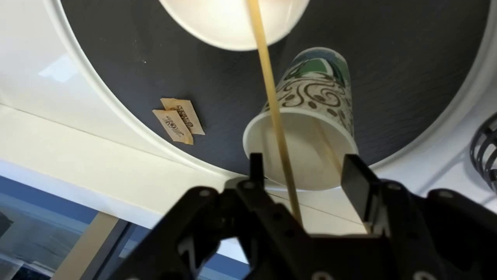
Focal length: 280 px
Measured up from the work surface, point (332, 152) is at 10 cm.
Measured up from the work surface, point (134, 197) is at 7 cm.
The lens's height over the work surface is 26 cm.
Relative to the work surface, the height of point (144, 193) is 5 cm.
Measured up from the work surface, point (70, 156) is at 3 cm.
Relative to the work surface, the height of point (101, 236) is 12 cm.
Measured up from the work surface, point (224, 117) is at 0 cm.
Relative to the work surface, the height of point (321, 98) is 9 cm.
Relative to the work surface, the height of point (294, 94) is 9 cm.
